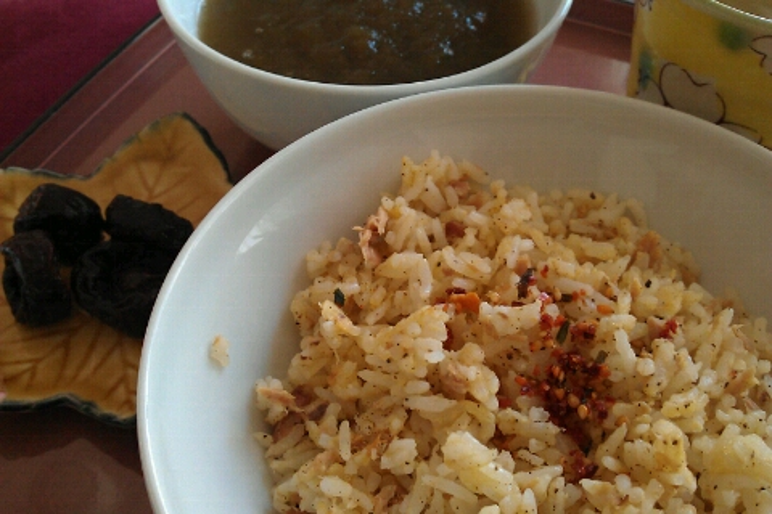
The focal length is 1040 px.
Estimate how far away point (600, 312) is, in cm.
28.6
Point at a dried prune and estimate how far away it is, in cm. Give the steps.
Pixel: (121, 283)
Endpoints: (78, 302), (174, 257)
Span in pixels = √((174 − 78)² + (302 − 257)²) = 106 px
Actual span ≈ 3.4 cm
Depth = focal length × actual span / span in pixels = 1040 × 3.4 / 106 = 33.4 cm
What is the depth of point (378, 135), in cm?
30.5
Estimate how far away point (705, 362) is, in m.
0.28
